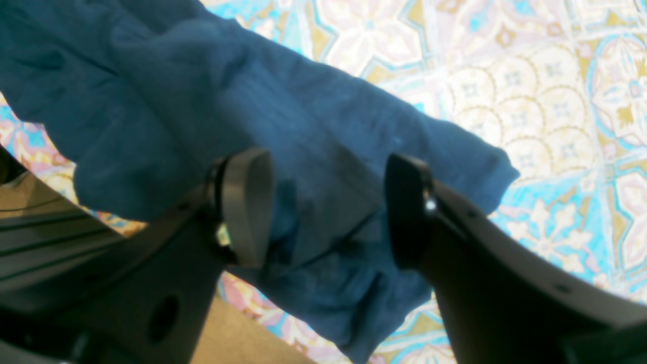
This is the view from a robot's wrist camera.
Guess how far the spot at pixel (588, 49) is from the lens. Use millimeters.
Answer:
180
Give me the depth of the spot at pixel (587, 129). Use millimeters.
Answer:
182
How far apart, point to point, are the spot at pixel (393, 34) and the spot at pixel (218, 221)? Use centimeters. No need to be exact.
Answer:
17
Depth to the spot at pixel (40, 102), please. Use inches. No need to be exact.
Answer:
6
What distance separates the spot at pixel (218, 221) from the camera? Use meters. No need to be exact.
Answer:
0.08
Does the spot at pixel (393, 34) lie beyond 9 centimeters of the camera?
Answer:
Yes.
